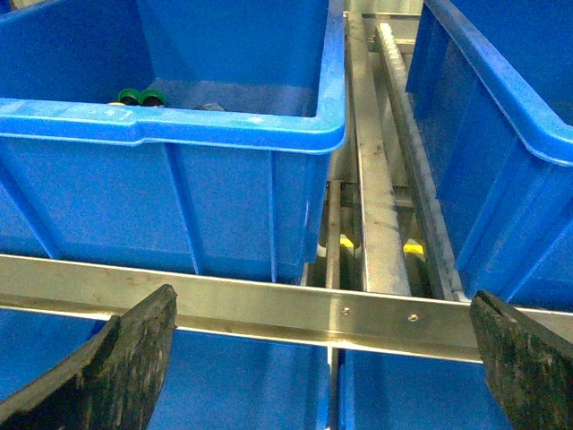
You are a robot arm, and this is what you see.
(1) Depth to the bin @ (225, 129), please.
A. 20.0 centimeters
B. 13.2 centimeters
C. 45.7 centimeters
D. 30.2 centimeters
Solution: A
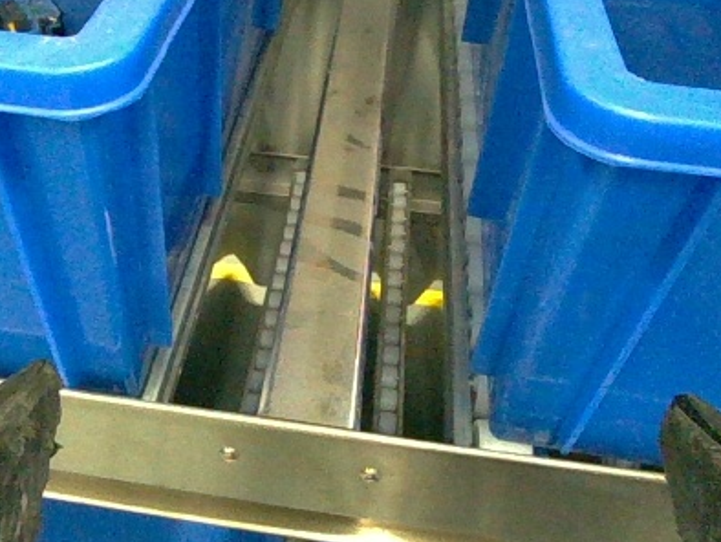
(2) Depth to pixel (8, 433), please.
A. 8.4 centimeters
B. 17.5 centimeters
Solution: A
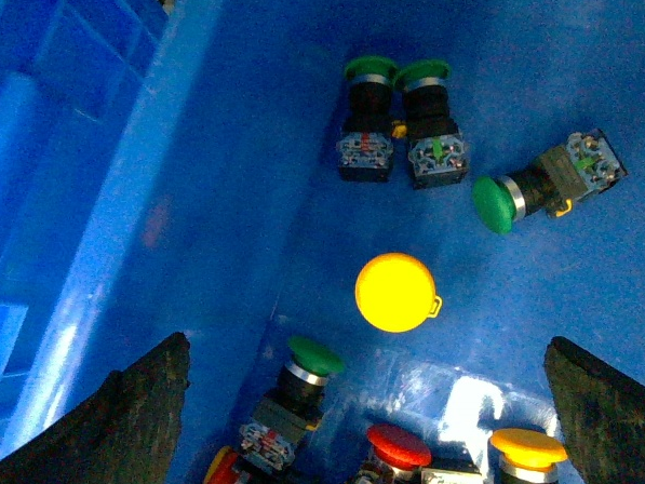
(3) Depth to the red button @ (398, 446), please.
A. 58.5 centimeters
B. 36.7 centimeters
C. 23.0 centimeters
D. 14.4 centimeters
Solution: C
